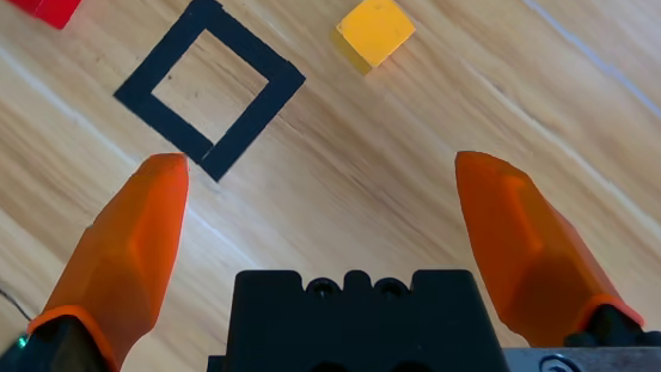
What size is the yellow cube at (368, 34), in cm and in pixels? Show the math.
Real span ≈ 4.7 cm
Edge pixels: (347, 55), (398, 7)
Apparent span = sqrt((398 - 347)^2 + (55 - 7)^2) = 70 px
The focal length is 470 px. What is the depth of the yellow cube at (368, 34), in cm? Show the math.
Depth = focal length * real span / apparent span = 470 * 4.7 / 70 = 31.6 cm
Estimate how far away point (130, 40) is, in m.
0.348
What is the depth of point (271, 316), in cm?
7.4
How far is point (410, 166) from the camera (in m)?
0.352
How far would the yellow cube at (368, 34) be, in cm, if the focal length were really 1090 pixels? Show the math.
Depth = focal length * real span / apparent span = 1090 * 4.7 / 70 = 73.2 cm
